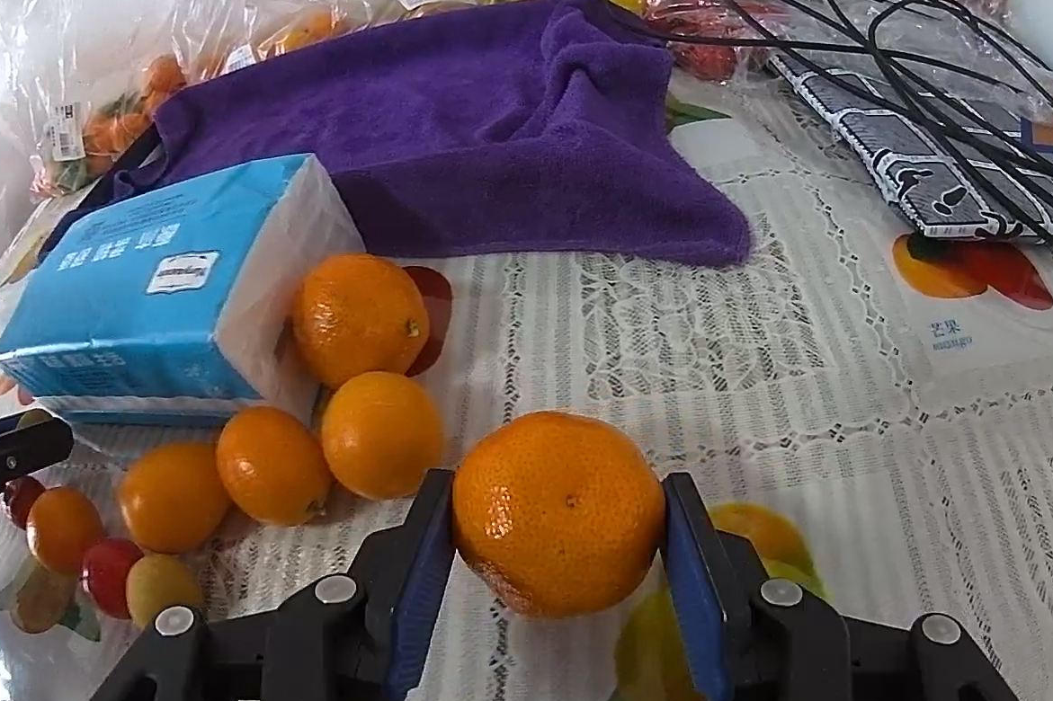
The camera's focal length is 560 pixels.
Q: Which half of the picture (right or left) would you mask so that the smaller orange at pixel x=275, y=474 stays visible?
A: right
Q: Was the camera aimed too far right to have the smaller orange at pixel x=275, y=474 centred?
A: yes
